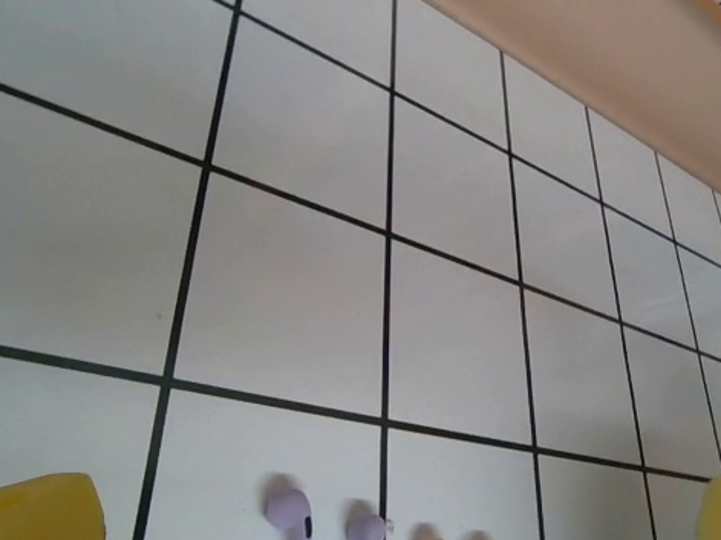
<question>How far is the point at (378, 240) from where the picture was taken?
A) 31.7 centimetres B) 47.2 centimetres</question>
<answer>A) 31.7 centimetres</answer>
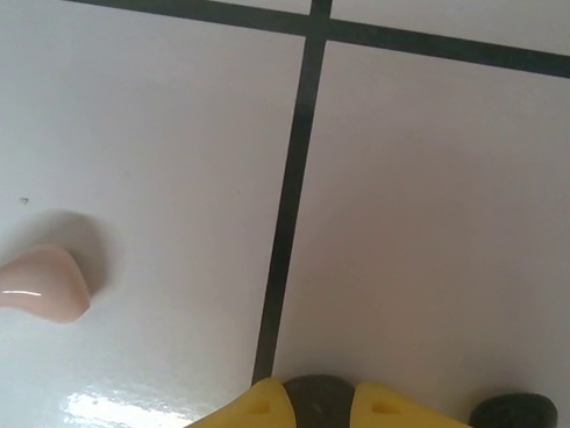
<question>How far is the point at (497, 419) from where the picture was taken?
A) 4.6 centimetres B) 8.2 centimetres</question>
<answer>B) 8.2 centimetres</answer>
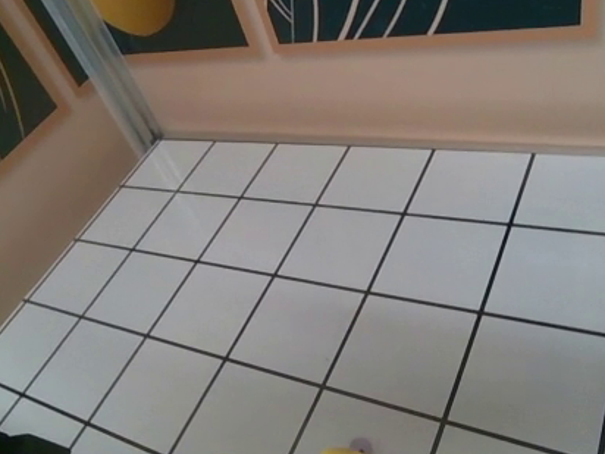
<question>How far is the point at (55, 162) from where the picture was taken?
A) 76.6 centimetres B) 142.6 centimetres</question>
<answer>A) 76.6 centimetres</answer>
